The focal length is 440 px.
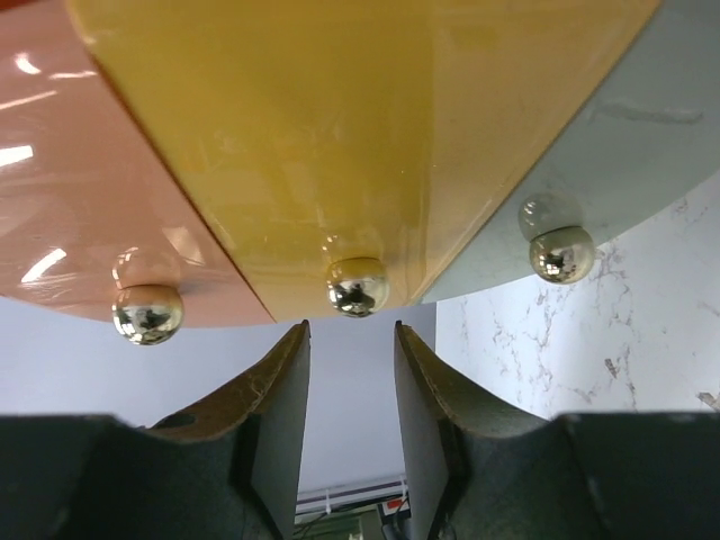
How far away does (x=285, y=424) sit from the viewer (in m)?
0.096

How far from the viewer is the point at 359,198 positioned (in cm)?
10.5

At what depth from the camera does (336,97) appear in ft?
0.231

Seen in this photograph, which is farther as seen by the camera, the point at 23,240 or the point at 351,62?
the point at 23,240

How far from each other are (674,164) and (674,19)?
6.4cm

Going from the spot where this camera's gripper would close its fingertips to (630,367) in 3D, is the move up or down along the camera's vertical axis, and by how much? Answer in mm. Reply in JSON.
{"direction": "down", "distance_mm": 28}

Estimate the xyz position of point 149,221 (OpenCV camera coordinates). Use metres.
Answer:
(-0.048, -0.012, 0.101)

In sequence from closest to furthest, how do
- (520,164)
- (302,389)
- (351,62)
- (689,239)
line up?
1. (351,62)
2. (520,164)
3. (302,389)
4. (689,239)

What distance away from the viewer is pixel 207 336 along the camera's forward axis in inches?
23.92

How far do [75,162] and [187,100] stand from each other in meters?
0.027

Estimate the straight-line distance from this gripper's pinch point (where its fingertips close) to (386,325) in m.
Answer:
0.508

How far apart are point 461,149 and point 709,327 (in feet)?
0.493

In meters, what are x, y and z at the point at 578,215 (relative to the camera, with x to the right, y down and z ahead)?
(0.074, -0.019, 0.146)

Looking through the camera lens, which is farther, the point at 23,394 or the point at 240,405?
the point at 23,394

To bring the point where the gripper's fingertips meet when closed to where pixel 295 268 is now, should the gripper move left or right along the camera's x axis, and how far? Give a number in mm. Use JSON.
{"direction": "left", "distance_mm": 19}

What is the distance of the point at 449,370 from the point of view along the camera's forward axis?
101 millimetres

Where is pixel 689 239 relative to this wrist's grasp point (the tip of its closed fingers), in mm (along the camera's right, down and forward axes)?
(135, -34, 26)

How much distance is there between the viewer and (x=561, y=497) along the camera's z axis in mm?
37

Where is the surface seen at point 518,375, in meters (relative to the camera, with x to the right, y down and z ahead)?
(0.128, 0.084, 0.352)

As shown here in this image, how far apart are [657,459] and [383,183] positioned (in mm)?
78

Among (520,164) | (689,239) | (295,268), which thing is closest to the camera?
(520,164)

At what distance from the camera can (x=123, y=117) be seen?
6.8 cm

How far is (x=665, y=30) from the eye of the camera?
6.9 cm

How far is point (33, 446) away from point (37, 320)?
647 millimetres

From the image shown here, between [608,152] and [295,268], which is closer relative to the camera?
[608,152]

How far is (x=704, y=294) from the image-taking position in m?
0.171

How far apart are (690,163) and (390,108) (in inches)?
3.81
